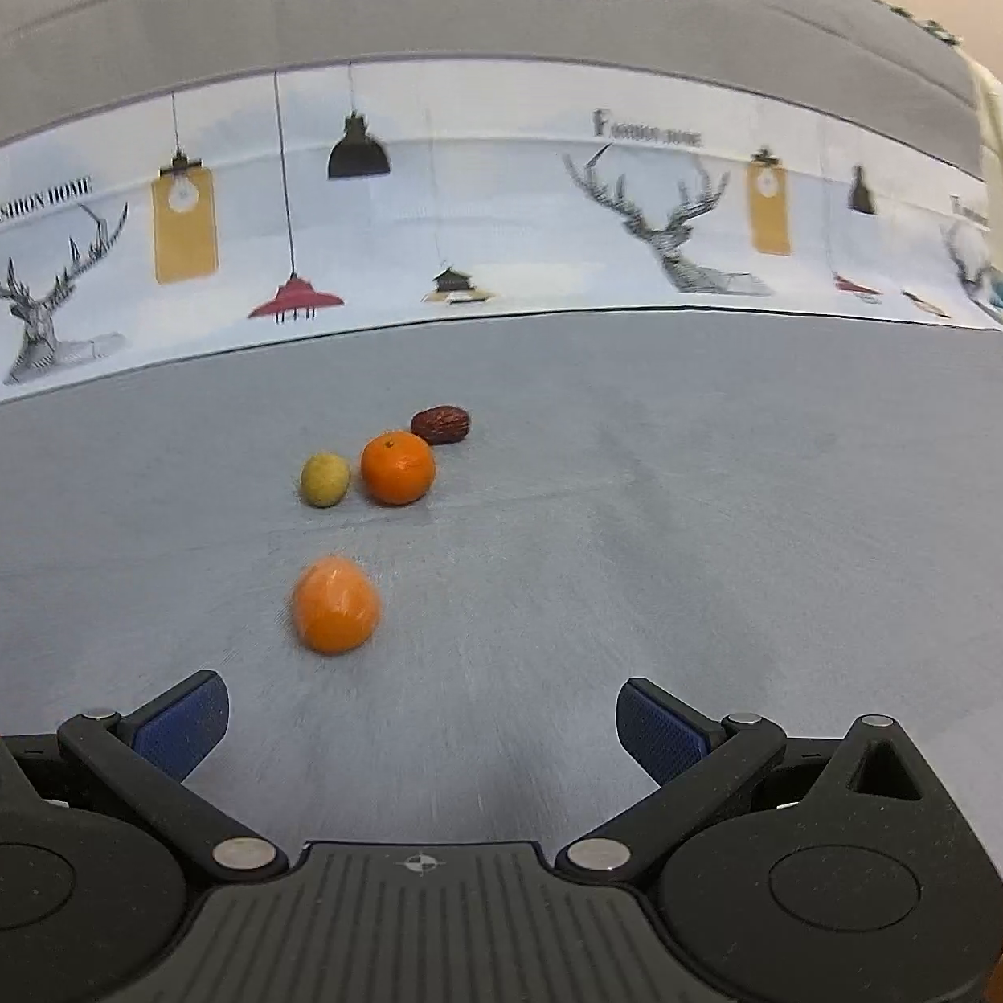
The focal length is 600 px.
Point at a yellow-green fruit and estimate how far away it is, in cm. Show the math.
Location: (323, 484)
Endpoints: (324, 452), (324, 507)
Span in the image = 507 - 452 = 55 px
Real span ≈ 2.8 cm
Distance from the camera = focal length × real span / span in the image = 600 × 2.8 / 55 = 30.5 cm
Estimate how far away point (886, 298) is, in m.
0.524
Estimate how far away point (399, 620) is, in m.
0.250
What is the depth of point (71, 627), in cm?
24.9
